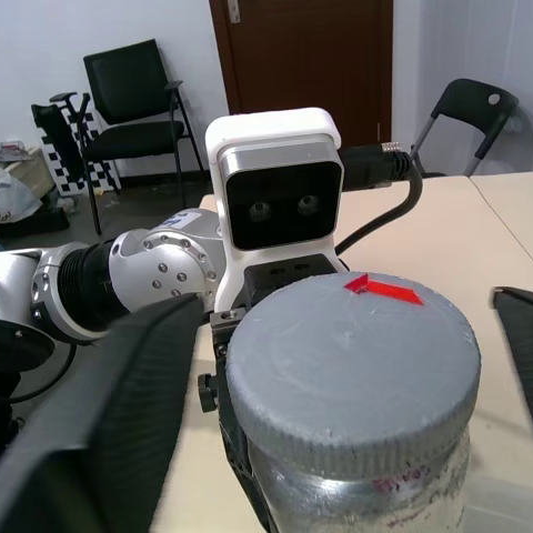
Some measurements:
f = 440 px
- will need to grip the ribbed lid located at x=352, y=385, how wide is it
- 1.7 inches
- how far away is the ribbed lid located at x=352, y=385 from the camera in this shot
- 2.9 inches
